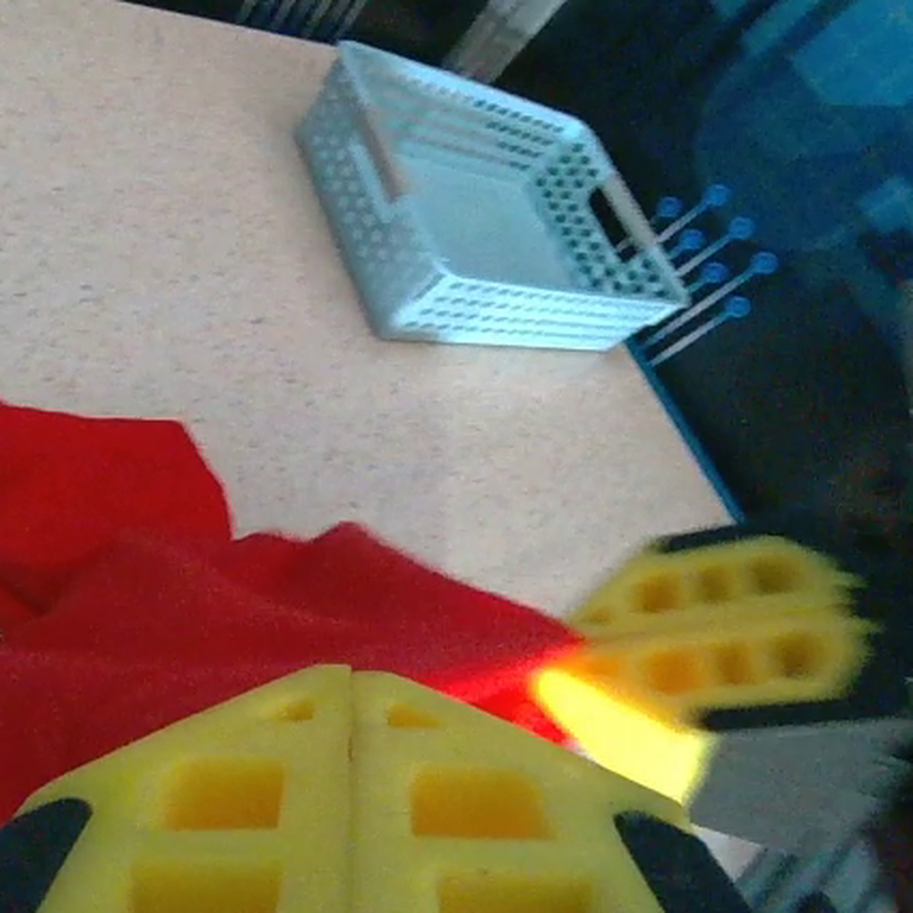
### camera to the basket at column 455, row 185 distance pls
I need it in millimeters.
723 mm

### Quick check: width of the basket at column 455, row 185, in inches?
12.6 in

